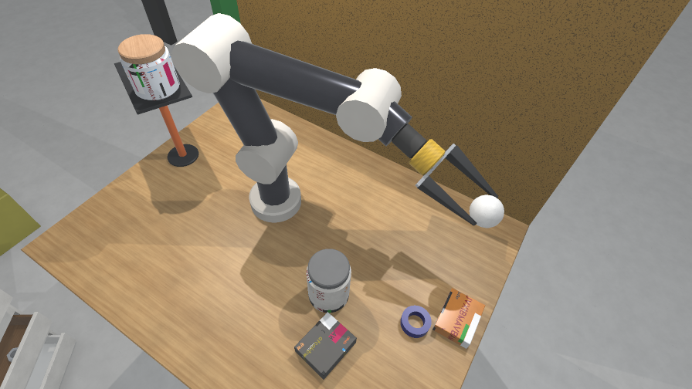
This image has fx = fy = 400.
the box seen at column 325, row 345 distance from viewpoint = 0.704 metres
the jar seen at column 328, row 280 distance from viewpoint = 0.685 metres
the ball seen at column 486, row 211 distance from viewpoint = 0.659 metres
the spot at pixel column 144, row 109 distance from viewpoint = 0.766 metres
